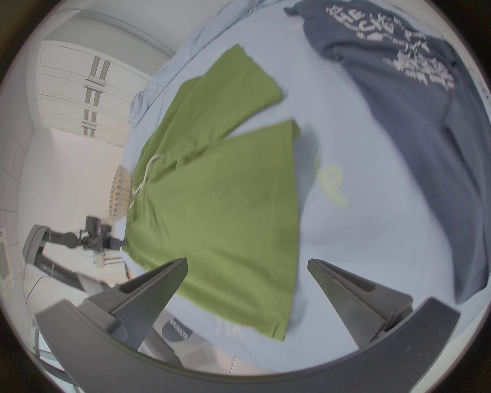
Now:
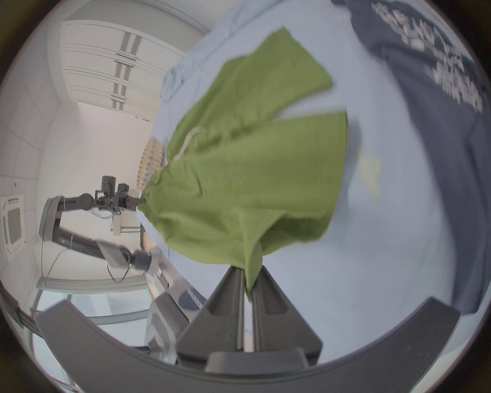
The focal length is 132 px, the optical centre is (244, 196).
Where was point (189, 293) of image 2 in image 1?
[171, 323]
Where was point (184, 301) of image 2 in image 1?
[167, 332]
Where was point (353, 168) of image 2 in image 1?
[310, 180]
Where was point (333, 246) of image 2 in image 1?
[302, 266]
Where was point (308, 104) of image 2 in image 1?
[259, 119]
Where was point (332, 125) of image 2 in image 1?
[281, 138]
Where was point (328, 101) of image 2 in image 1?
[279, 113]
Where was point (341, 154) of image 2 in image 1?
[294, 168]
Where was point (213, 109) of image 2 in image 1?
[171, 134]
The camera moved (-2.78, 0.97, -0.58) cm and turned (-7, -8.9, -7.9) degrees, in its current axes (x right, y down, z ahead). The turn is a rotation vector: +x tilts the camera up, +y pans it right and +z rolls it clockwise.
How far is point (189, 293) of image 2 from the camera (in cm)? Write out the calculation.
In image 1: (171, 323)
Lens distortion: too large to triangulate
Depth by eye ~ 26.1 cm
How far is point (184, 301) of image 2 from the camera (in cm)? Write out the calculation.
In image 1: (167, 332)
Lens distortion: too large to triangulate
Depth by eye ~ 23.7 cm
